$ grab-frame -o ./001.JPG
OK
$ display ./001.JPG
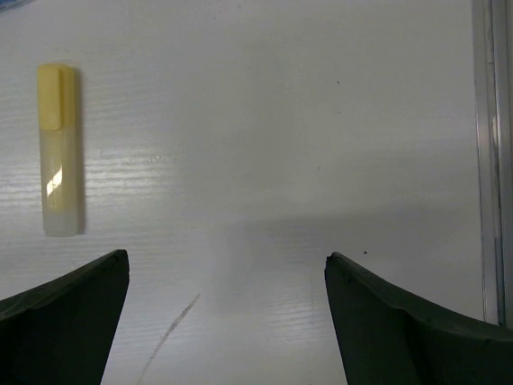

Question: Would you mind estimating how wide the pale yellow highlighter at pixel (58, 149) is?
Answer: 0.9 in

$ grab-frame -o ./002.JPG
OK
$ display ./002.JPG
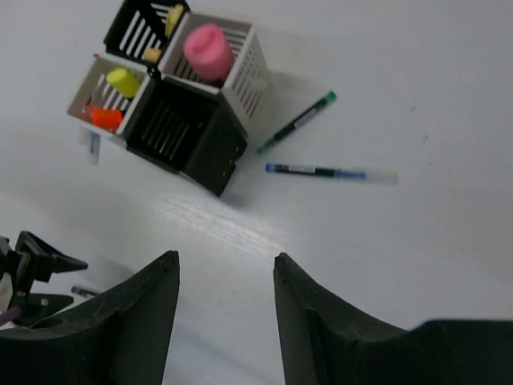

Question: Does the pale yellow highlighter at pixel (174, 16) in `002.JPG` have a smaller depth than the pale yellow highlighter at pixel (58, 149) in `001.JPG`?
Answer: no

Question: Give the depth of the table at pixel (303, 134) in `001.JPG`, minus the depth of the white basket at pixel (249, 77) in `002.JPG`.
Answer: -5.0 in

